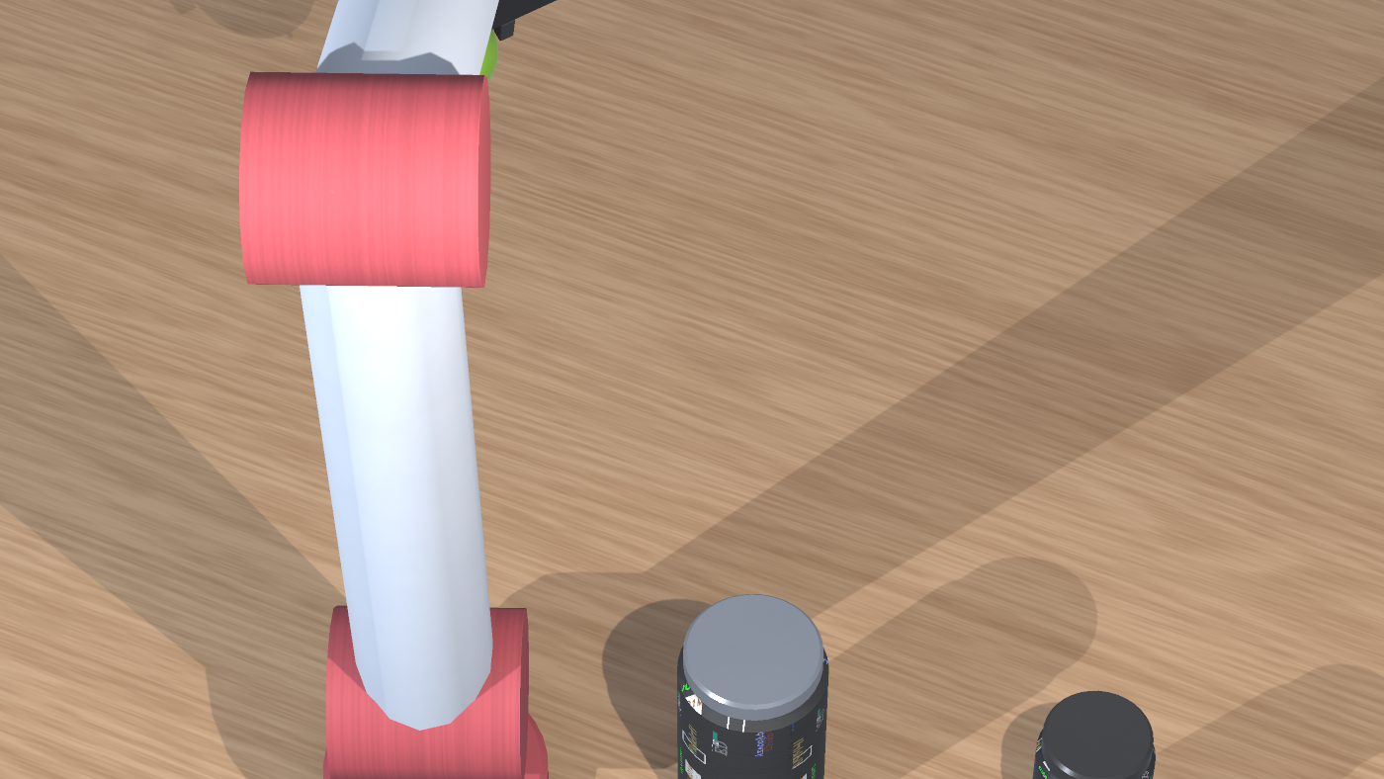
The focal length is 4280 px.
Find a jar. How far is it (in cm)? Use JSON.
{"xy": [751, 693], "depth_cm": 240.2}
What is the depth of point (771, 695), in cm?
240.1
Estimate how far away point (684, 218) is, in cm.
281.7
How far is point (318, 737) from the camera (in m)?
2.56
